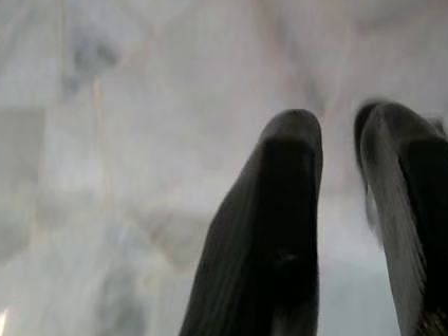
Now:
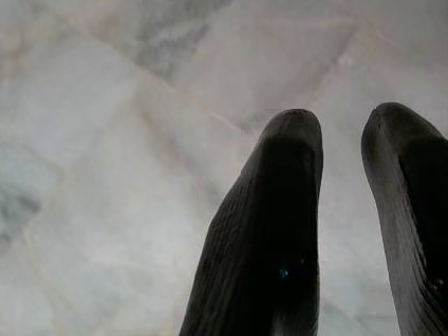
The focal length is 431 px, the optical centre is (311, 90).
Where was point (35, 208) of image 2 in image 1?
[112, 61]
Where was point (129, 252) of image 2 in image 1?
[205, 126]
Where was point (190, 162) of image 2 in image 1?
[295, 49]
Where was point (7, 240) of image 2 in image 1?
[74, 88]
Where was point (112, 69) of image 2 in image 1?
out of view
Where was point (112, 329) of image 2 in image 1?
[166, 202]
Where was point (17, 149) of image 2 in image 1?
out of view
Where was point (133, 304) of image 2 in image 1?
[195, 181]
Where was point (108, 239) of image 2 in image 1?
[185, 109]
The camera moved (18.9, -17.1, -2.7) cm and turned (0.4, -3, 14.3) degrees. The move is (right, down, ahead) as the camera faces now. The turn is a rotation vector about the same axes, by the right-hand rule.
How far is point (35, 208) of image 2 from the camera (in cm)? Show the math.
Same point in image 1: (112, 61)
Lens distortion: small
With the camera's turn undone = (112, 61) rotated by (-0.4, 3, -14.3) degrees = (138, 111)
Shift in x = 138 − 35 = 103 px
Pixels from centre = 138 − 311 = -173 px
Depth = (focal length × move right − pixels from centre × move ahead) / shift = (431 × 18.9 − (-173) × (-2.7)) / 103 = (8145.9 − 467.1) / 103 = 7678.8 / 103 = 74.6 cm
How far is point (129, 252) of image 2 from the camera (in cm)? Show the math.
Same point in image 1: (205, 126)
Lens distortion: small
With the camera's turn undone = (205, 126) rotated by (-0.4, 3, -14.3) degrees = (241, 151)
Shift in x = 241 − 129 = 112 px
Pixels from centre = 241 − 311 = -70 px
Depth = (focal length × move right − pixels from centre × move ahead) / shift = (431 × 18.9 − (-70) × (-2.7)) / 112 = (8145.9 − 189) / 112 = 7956.9 / 112 = 71.0 cm
